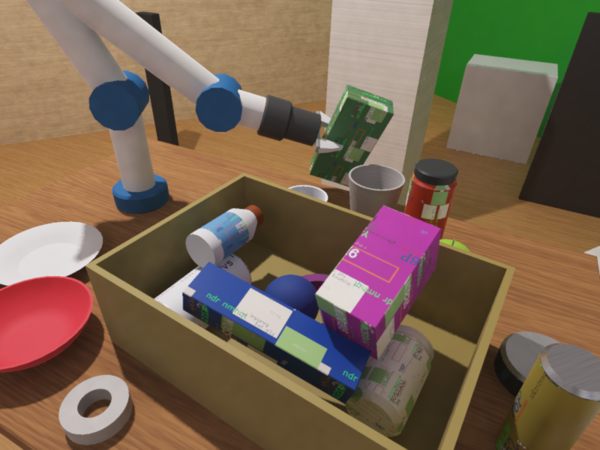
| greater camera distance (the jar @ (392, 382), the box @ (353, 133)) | box |
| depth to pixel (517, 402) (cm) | 37.0 |
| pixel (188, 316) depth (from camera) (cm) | 46.5 |
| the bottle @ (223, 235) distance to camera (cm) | 50.0 |
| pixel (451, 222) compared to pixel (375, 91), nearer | pixel (451, 222) |
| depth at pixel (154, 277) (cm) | 51.8 |
